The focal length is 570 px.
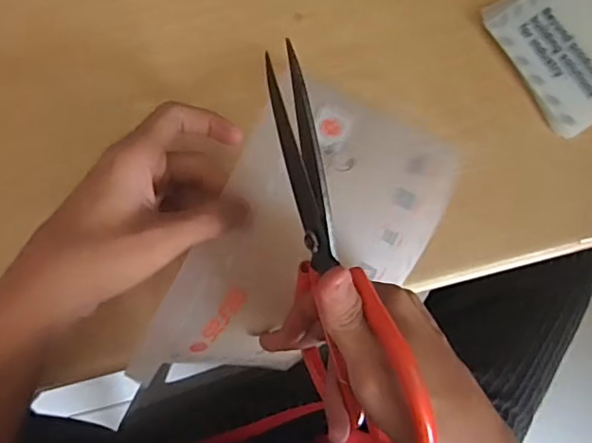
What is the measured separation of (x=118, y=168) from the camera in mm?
282

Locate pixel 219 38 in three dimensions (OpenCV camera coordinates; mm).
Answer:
(-50, -120, 373)

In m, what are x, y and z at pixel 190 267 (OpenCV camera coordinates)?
(-0.059, 0.026, 0.326)

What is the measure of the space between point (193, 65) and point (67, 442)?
436mm

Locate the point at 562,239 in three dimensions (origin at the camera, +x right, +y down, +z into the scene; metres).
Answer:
(0.172, 0.011, 0.369)

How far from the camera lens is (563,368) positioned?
113.8 centimetres

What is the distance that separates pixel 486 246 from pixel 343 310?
0.508 feet

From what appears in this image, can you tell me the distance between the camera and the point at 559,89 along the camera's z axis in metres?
0.369

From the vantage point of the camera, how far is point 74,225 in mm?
271

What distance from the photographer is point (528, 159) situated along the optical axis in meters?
0.370

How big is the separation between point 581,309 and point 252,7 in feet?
1.540

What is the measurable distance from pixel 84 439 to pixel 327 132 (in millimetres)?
452

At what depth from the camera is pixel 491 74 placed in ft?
1.241

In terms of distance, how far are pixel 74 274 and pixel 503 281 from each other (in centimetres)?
43.3

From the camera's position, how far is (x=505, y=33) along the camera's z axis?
0.372 m

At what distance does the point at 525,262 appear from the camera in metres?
0.370

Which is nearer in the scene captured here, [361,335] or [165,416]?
[361,335]

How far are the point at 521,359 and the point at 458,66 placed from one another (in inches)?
12.33

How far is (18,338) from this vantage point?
0.871ft
